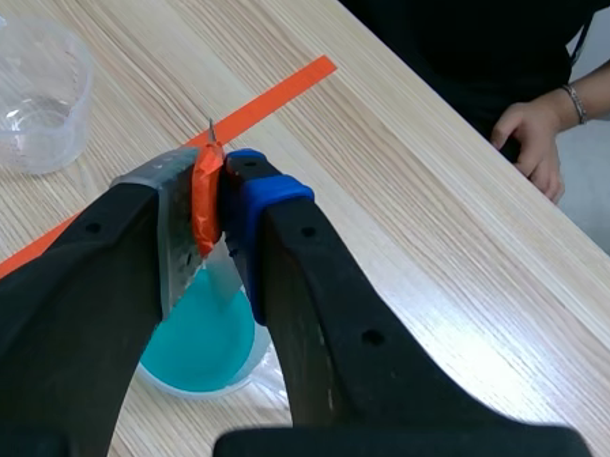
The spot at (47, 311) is 13 in above the tabletop.
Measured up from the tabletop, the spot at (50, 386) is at 13 in.
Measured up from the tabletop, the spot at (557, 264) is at 0 in.
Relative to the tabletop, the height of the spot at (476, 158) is 0 in.
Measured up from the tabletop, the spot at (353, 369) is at 13 in.
